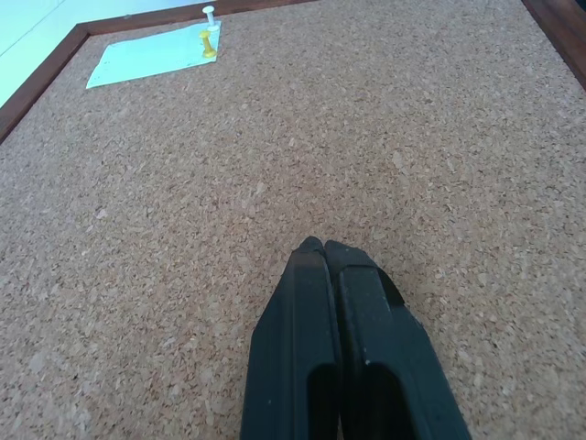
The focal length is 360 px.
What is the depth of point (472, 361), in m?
0.084
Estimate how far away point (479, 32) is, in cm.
16.6
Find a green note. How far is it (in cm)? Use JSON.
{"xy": [151, 59], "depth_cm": 20.7}
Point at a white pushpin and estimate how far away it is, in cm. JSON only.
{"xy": [209, 14], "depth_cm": 21.6}
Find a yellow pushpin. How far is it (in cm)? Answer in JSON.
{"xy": [209, 53], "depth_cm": 19.8}
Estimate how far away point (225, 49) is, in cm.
19.8
